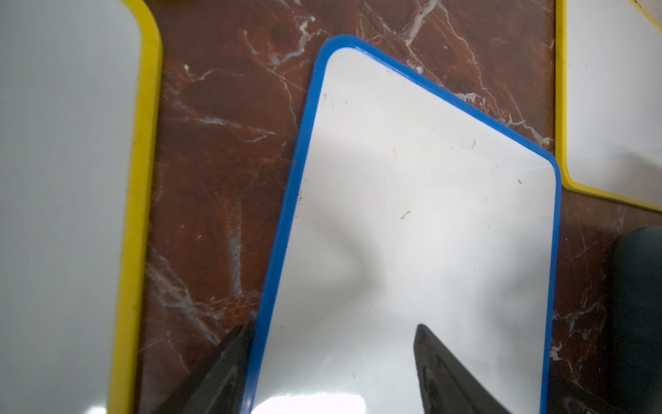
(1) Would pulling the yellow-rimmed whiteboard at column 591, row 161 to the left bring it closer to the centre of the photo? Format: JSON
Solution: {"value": "yes"}
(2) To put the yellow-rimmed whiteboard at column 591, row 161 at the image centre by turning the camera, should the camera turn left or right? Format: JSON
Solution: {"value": "right"}
